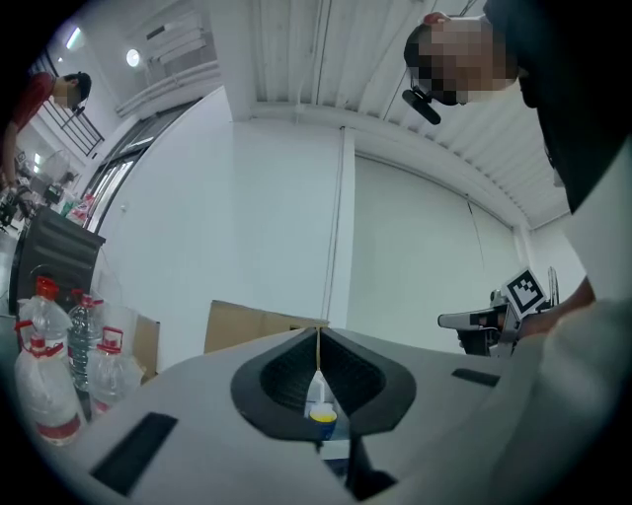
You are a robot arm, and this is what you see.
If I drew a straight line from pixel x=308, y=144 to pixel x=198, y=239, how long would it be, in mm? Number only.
1131

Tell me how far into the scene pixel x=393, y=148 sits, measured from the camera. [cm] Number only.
133.3

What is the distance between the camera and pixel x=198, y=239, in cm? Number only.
78.1

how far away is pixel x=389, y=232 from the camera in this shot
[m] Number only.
1.169

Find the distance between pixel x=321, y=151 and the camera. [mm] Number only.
1107

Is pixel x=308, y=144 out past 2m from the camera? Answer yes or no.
no

